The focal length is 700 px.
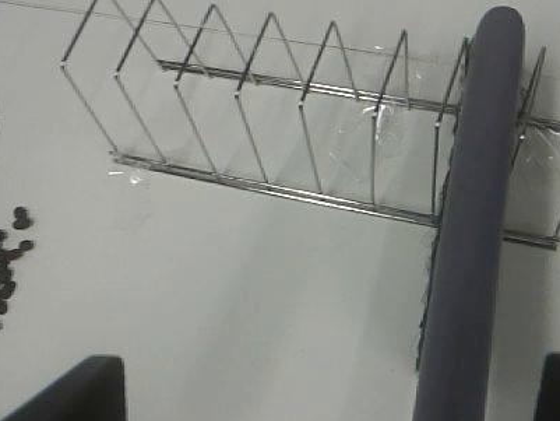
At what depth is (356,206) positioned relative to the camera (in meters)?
0.449

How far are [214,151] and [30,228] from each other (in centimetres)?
13.4

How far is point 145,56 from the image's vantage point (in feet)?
1.726

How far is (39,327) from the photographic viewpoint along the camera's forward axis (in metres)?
0.457

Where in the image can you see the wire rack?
(274, 93)

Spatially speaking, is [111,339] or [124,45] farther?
[124,45]

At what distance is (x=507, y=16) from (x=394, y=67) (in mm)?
117

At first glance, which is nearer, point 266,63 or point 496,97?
point 496,97

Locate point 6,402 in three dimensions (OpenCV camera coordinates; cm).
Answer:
(-16.6, 11.7, 44.2)

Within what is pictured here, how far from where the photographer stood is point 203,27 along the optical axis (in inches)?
20.63

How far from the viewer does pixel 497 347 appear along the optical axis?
396 millimetres

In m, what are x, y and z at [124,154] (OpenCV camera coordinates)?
(-0.107, -0.039, 0.495)

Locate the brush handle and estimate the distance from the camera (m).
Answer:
[469,273], 0.296 m

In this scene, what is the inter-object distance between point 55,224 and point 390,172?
0.227 meters

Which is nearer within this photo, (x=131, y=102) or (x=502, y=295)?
(x=502, y=295)

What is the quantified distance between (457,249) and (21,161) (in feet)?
1.099

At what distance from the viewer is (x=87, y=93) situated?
523 mm

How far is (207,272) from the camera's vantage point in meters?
0.450

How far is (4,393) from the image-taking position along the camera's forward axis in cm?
44.4
